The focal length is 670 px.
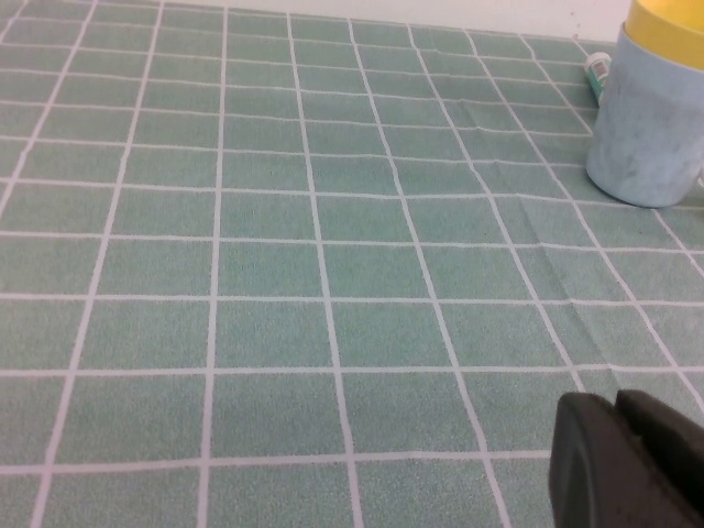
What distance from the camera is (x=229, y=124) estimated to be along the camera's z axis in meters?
0.405

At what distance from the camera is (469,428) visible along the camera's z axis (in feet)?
0.817

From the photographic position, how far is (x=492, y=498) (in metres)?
0.227

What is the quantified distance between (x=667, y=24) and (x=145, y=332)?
28.0 cm

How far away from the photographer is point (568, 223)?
1.209 feet

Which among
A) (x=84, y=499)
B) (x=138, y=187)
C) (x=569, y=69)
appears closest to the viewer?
(x=84, y=499)

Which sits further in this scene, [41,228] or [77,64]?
[77,64]

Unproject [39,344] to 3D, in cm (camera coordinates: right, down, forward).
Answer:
(-11.8, 2.8, 25.3)

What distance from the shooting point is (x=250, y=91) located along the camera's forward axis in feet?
1.453

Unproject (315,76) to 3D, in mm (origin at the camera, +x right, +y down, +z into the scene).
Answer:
(-28, -139, 477)

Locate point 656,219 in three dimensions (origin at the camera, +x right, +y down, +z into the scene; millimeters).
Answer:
(172, -29, 384)

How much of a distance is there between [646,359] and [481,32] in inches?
15.43

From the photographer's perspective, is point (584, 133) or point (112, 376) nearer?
point (112, 376)

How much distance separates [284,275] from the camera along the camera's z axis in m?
0.303

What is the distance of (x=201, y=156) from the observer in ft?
1.223

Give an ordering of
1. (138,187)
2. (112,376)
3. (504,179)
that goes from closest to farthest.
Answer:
(112,376), (138,187), (504,179)

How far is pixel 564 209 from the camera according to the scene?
37.9cm

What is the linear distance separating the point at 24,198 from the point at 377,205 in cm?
17.3

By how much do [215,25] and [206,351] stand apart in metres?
0.346

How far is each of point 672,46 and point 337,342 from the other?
219mm

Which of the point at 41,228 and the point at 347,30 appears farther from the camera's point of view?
the point at 347,30

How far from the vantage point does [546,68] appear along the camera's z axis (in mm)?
547

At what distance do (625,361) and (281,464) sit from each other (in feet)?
0.514
